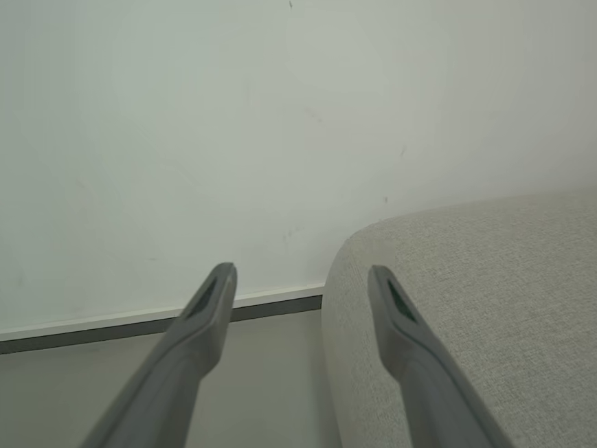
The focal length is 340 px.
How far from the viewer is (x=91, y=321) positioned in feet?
2.383

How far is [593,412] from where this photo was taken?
167 millimetres

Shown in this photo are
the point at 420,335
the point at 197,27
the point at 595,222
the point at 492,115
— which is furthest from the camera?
the point at 492,115

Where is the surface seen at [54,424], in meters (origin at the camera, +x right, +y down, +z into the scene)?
(-0.447, 0.365, 0.581)

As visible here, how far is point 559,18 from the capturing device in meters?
0.534

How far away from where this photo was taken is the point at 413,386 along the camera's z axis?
6.9cm

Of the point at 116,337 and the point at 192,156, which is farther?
the point at 116,337

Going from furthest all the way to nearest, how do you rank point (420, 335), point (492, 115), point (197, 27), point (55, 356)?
point (55, 356) → point (492, 115) → point (197, 27) → point (420, 335)

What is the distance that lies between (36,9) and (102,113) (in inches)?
6.07

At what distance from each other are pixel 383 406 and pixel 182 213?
512mm

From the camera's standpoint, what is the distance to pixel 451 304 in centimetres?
26.8

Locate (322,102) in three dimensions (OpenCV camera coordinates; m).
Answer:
(0.040, -0.200, 0.573)

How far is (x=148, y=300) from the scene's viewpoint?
723 mm

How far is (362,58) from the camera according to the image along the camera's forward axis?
548 mm

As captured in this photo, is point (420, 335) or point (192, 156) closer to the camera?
point (420, 335)

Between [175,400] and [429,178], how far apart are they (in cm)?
65.6

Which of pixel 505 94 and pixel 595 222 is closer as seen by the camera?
pixel 595 222

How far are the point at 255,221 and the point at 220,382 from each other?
0.317 meters

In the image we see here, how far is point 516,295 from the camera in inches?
10.01

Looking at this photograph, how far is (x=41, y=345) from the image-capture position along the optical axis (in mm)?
746

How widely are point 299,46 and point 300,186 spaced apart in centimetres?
22.5

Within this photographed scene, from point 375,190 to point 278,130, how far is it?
213 millimetres

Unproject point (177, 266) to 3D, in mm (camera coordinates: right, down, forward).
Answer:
(-248, 88, 691)
